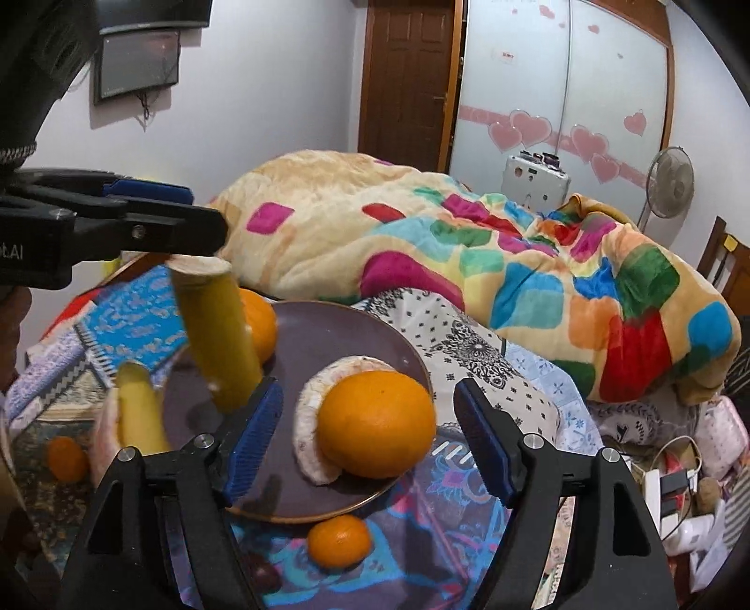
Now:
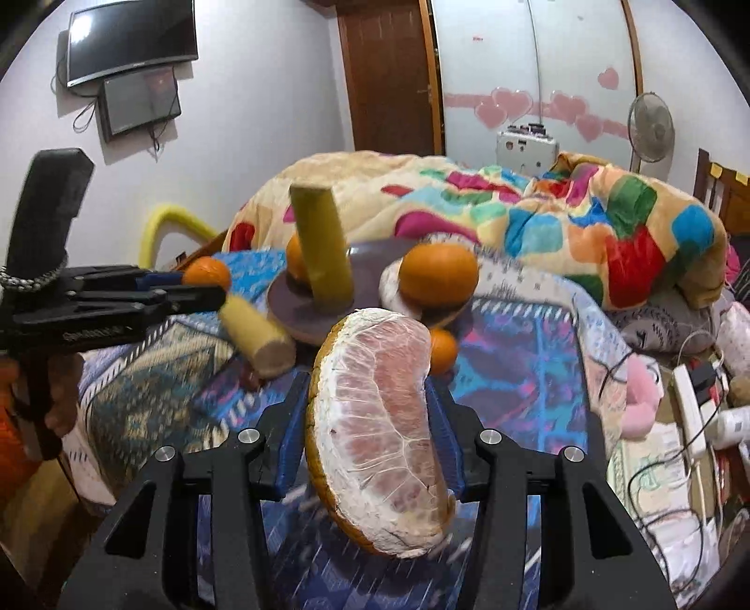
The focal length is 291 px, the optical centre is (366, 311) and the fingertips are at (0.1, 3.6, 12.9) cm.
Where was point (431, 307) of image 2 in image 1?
[354, 475]
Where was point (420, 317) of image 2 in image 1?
[336, 481]
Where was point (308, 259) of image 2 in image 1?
[201, 362]
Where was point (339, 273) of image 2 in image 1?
[241, 386]
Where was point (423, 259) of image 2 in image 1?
[351, 420]
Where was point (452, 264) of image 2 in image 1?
[390, 433]
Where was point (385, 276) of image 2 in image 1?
[305, 396]
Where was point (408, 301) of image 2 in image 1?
[323, 457]
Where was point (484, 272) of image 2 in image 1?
[454, 381]
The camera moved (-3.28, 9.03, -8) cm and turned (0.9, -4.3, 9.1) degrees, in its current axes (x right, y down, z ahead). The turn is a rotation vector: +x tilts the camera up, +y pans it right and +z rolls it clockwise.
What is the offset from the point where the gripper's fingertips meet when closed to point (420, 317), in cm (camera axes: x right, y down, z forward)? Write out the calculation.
In image 1: (336, 481)
Lens distortion: too large to triangulate
Depth by eye ≈ 22.2 cm
Right of the camera = (x - centre x) * depth / focal length = (420 - 366) * 22.2 / 291 = 4.1 cm
Down from the camera = (y - centre y) * depth / focal length = (317 - 311) * 22.2 / 291 = 0.5 cm
From the fingertips = (right, down, depth) - fingertips = (4.1, 0.5, 22.2) - (0.1, 3.6, 12.9) = (4.0, -3.1, 9.3) cm
Between the fingers? no
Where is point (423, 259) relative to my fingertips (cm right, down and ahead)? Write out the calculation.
In image 1: (351, 420)
Lens distortion: small
Without the rotation = (351, 420) rotated by (-0.9, 4.3, -9.1) degrees = (391, 425)
Parallax in y = 425 - 259 = 166 px
Pixels from centre = 425 - 311 = 114 px
Depth = (focal length * move down - pixels from centre * move ahead) / parallax = (291 * 9.03 - 114 * (-8)) / 166 = (2627.73 - (-912)) / 166 = 3539.73 / 166 = 21.3 cm
Right of the camera ≈ 4.3 cm
Down from the camera ≈ -3.9 cm
From the fingertips = (right, down, depth) - fingertips = (4.3, -3.9, 21.3) - (0.1, 3.6, 12.9) = (4.2, -7.5, 8.4) cm
Between the fingers? no
